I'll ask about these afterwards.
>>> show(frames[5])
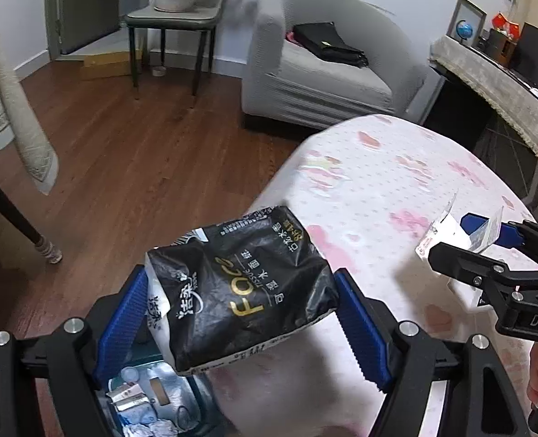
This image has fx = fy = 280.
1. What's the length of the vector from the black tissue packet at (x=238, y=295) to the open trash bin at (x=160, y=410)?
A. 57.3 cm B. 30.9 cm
A
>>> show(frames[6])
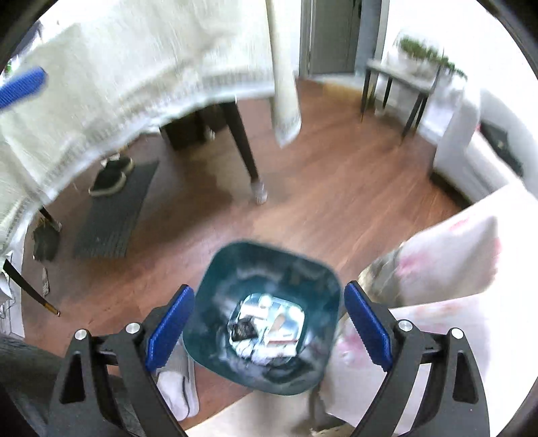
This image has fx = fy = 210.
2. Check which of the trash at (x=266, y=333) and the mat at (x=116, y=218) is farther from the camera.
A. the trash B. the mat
B
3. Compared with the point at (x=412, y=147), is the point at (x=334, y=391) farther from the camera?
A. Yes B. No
B
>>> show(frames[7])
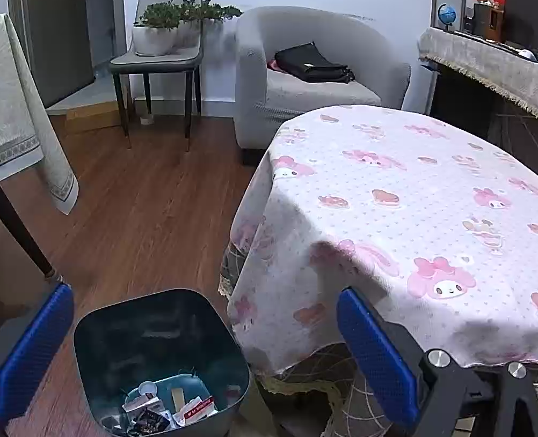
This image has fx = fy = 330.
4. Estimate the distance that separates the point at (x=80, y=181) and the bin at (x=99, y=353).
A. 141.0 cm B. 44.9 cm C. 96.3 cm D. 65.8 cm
C
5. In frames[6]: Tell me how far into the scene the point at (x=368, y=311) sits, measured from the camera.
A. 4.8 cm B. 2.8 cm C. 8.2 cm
C
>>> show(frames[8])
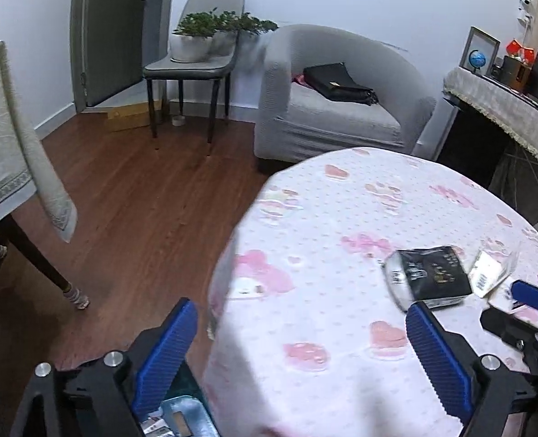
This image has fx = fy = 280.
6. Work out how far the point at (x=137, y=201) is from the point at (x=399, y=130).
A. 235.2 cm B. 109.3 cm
B
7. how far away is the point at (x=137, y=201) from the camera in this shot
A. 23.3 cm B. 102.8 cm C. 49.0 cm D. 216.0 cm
B
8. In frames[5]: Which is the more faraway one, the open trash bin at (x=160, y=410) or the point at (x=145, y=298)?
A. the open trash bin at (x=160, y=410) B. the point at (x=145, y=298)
A
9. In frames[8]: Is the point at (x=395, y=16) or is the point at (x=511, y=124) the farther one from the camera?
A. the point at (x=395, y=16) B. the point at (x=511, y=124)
A
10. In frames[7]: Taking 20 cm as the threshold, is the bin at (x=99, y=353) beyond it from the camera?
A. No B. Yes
B
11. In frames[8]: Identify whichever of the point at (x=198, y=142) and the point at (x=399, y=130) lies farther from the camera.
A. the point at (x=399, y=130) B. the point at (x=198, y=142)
B
